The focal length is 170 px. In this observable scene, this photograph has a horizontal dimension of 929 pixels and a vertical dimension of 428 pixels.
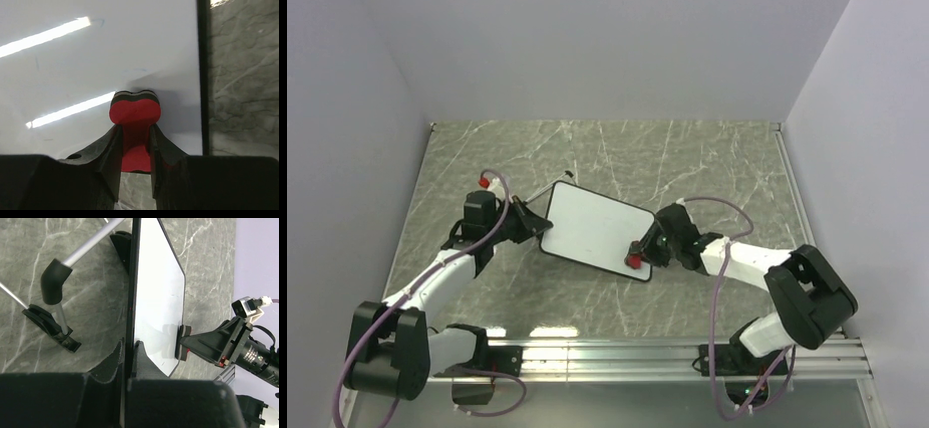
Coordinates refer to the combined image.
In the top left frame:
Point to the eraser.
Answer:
[134,113]

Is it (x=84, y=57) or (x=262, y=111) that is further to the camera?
(x=84, y=57)

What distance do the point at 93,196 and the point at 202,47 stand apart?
10.7 cm

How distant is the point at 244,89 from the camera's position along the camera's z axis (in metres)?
0.111

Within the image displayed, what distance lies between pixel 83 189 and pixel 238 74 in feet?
0.354

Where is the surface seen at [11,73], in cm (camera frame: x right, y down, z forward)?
(-11.6, -2.7, 15.0)

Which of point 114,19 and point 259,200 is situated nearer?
point 259,200

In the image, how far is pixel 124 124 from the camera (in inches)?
5.19

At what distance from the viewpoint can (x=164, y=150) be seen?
0.281ft

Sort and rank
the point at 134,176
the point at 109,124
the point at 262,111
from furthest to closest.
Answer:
1. the point at 134,176
2. the point at 109,124
3. the point at 262,111

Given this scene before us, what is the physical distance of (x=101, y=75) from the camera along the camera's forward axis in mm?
138

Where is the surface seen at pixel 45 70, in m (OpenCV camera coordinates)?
(-0.084, -0.029, 0.147)

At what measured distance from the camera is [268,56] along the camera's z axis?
9.6cm

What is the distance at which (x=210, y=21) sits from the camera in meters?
0.106

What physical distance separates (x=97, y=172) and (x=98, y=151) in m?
0.022

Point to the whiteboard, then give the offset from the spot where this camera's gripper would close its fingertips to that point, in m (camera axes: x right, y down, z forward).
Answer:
[87, 61], offset (-0.039, -0.052, -0.014)

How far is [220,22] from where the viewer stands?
0.337 ft

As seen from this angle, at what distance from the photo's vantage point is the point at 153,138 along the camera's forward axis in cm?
10.7
